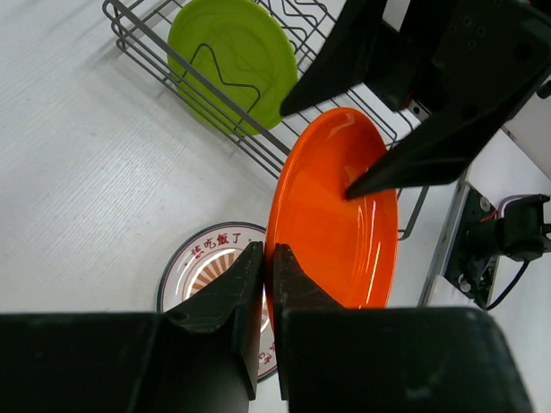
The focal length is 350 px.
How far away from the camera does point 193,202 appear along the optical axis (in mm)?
405

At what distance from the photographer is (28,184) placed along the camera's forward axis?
0.335m

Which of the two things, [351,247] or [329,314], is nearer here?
[329,314]

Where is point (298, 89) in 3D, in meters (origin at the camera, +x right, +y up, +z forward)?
(0.015, 0.075, 0.225)

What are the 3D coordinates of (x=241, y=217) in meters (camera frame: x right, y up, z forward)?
(-0.041, -0.013, 0.428)

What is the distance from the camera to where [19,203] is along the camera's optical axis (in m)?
0.329

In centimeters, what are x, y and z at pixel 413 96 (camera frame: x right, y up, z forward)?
(9.0, 7.2, 22.7)

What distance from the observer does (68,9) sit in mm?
391

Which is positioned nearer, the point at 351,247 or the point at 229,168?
the point at 351,247

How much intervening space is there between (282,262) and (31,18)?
1.389 feet

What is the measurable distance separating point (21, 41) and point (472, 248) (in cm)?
68.5

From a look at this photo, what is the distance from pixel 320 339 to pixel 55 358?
2.3cm

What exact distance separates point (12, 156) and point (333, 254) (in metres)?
0.323

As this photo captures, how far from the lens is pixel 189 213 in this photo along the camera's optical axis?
40.1 centimetres

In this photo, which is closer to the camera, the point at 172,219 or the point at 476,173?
the point at 172,219

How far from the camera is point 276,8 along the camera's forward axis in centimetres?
53.4

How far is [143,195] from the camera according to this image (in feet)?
1.252

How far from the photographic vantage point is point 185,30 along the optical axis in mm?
363

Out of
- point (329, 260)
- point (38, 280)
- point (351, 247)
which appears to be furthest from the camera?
point (38, 280)

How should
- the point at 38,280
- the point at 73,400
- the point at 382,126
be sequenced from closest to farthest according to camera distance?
the point at 73,400, the point at 38,280, the point at 382,126

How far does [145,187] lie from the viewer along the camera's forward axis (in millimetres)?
385

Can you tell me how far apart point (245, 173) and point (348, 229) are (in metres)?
0.255

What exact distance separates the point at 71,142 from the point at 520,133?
2.730ft
